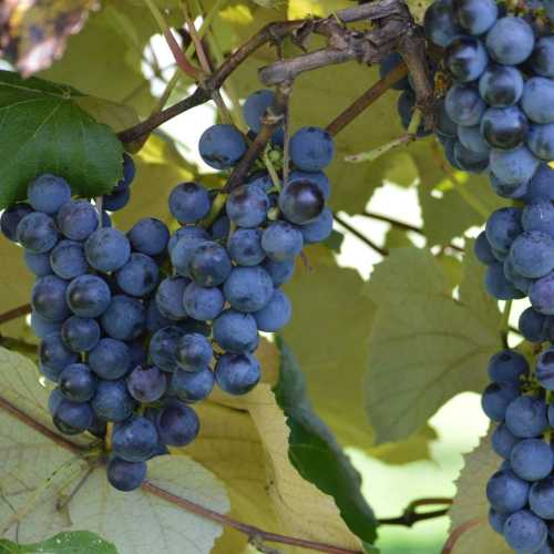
Q: Is the grape at pixel [248, 288] small enough across to fit a 30 millimeters opening? Format: JSON
A: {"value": true}
Q: What distance is there between the green leaf at pixel [320, 451] and the grape at pixel [248, 288] (millimeters)? Format: JSON
A: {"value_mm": 187}
